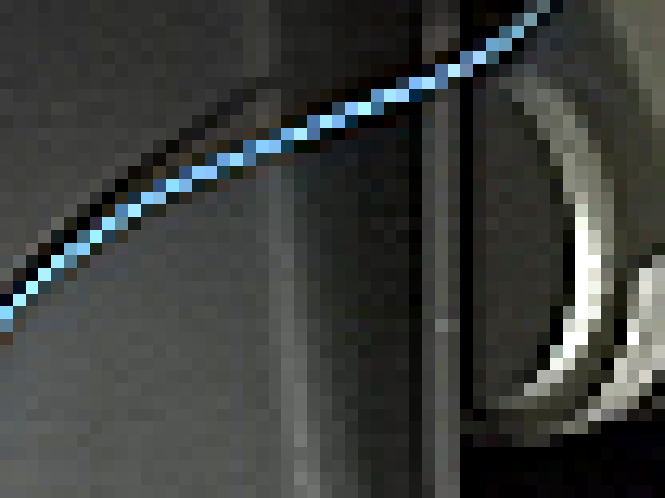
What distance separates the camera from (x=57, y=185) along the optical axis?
0.33m

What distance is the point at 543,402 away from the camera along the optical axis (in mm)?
338

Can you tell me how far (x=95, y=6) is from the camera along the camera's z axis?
1.091 feet

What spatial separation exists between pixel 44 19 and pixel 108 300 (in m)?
0.08

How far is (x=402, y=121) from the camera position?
13.59 inches

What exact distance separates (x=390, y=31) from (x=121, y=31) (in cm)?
8.0

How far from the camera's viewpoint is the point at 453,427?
355 mm

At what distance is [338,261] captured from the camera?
13.98 inches

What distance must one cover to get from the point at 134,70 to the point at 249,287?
74 mm

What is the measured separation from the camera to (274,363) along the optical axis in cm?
35.6

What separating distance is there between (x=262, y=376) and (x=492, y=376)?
0.07 meters

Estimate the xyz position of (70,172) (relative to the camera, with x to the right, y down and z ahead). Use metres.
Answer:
(-0.076, -0.022, 0.329)

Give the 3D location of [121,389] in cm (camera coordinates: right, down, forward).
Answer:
(-6.3, 4.2, 33.7)

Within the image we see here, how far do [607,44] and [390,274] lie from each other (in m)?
0.09

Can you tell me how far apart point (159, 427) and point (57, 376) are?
3.5 centimetres

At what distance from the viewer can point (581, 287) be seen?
318 mm

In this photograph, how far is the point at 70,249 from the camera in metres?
0.33

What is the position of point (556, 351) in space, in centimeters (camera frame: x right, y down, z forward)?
(5.9, 2.8, 32.5)
